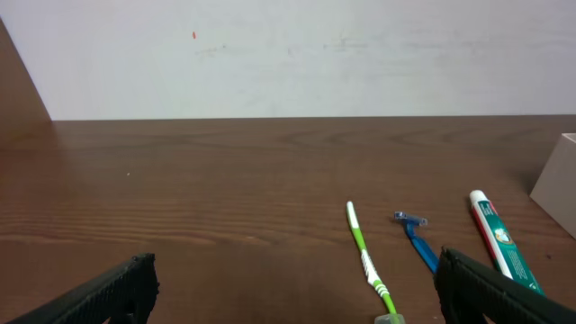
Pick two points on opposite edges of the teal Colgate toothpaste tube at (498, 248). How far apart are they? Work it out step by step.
Real span: about 2.6 cm
Edge pixels: (490, 253), (512, 240)
Span in the image = sqrt((512 - 490)^2 + (253 - 240)^2) = 26 px
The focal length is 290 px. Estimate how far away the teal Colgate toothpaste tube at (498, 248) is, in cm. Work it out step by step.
Depth = focal length * real span / span in the image = 290 * 2.6 / 26 = 29.0 cm
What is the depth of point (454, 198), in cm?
37.9
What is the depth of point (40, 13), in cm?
52.0
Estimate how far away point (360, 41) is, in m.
0.53
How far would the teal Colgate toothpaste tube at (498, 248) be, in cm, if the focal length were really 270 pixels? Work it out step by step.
Depth = focal length * real span / span in the image = 270 * 2.6 / 26 = 27.0 cm
